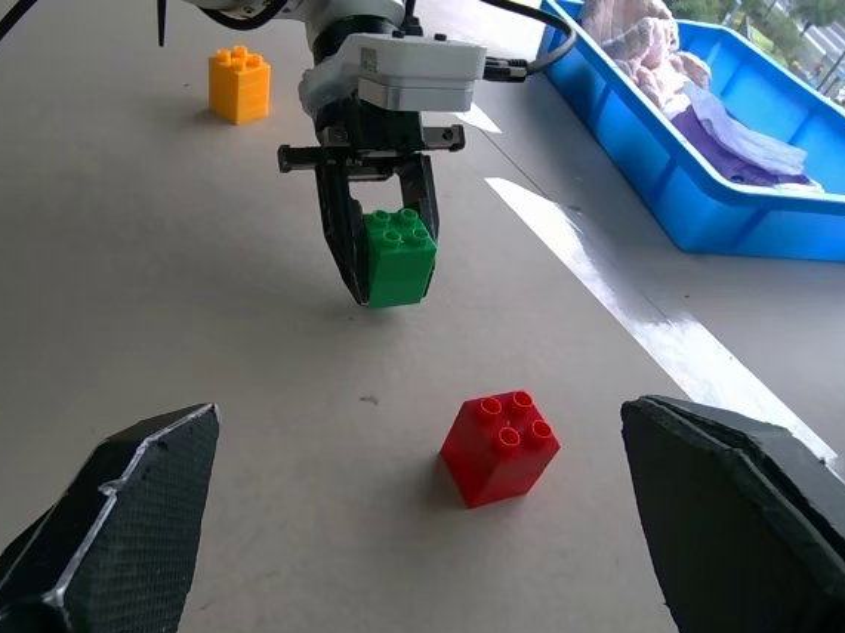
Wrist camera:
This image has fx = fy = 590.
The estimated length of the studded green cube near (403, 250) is 45 mm.
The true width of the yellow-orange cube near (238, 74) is 41 mm.
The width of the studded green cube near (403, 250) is 31 mm.
